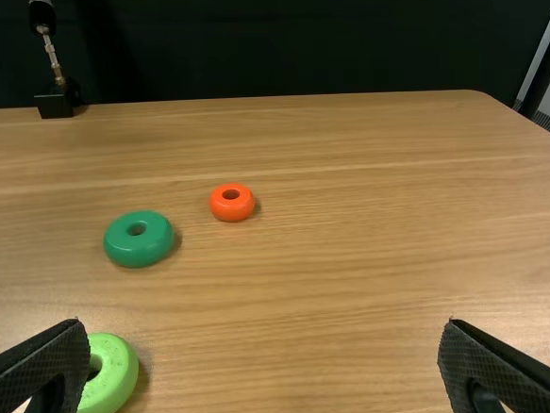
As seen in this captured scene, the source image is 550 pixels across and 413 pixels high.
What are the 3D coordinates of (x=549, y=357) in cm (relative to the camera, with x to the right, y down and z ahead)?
(18.3, 10.1, 24.9)

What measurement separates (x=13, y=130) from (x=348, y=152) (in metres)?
0.458

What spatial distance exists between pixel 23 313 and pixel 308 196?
0.269 meters

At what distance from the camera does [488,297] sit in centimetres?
28.7

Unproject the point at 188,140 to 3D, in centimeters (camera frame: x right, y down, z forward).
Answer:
(-11.4, -8.6, 47.7)

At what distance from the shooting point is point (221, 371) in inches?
9.16

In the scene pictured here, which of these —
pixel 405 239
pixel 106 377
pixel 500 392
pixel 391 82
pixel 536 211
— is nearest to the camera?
pixel 500 392

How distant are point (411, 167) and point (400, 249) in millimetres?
150

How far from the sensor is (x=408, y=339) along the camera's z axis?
0.256 metres

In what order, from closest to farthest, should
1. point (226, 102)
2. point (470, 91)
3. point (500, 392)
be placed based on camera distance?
1. point (500, 392)
2. point (226, 102)
3. point (470, 91)

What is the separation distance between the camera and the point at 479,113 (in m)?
0.571

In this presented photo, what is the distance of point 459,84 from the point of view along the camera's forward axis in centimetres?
76.4

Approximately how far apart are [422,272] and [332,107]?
0.340 m

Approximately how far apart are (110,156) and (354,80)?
49.9 cm

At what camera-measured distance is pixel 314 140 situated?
1.599ft

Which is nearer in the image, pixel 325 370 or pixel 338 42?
pixel 325 370

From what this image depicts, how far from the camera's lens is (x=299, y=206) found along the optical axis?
1.221ft

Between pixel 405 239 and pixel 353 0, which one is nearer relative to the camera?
pixel 405 239

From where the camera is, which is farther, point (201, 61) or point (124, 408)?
point (201, 61)

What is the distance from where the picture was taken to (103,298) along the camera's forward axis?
10.81 inches

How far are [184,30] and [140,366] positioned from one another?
1.936 feet

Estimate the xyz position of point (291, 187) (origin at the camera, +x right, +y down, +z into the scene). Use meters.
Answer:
(0.017, -0.021, 0.400)

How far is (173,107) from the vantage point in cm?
56.5
